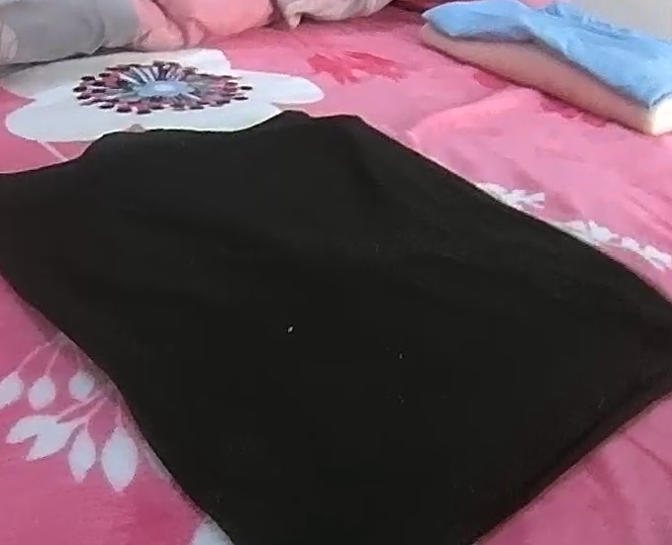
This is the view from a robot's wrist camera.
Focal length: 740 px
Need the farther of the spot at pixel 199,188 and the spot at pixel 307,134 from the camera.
The spot at pixel 307,134.
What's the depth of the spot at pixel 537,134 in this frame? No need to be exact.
About 57 centimeters.
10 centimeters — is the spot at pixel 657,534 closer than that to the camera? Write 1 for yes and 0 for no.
0
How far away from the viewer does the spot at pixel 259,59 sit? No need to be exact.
About 64 centimeters.
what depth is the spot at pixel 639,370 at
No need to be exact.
About 27 centimeters.
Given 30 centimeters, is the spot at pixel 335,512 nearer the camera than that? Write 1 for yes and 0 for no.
1
